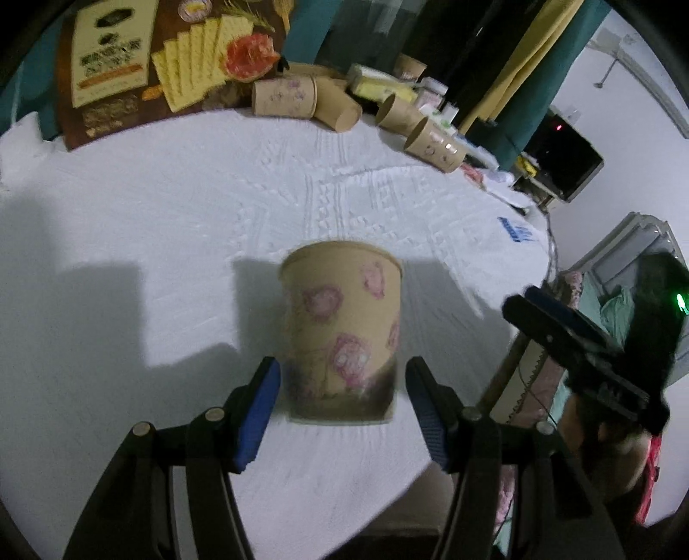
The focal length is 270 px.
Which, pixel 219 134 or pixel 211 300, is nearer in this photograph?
pixel 211 300

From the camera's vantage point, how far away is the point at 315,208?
0.789ft

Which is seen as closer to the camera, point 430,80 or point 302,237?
point 302,237

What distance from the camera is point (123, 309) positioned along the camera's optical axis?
0.13 meters

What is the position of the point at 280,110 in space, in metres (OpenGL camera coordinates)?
(-0.087, 0.262, -0.304)

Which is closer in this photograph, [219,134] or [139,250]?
[139,250]

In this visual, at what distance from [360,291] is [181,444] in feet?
0.32

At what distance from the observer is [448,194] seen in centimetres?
35.4

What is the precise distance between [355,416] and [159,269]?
0.16 m

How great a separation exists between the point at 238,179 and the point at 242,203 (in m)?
0.04

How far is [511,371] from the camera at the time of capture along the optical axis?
3.564 feet

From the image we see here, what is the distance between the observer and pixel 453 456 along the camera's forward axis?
6.5cm

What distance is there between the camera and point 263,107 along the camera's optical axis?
29.2 centimetres

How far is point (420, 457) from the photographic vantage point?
0.15 meters

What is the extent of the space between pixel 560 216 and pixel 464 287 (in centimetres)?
197.9

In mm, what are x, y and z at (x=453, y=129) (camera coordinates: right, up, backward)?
(225, 329, -423)

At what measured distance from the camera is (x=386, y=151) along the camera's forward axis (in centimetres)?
36.2

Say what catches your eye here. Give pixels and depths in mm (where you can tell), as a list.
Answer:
- white tablecloth [172,241]: 173 mm
- cracker box [164,65]
- brown paper cup [340,328]: 116 mm
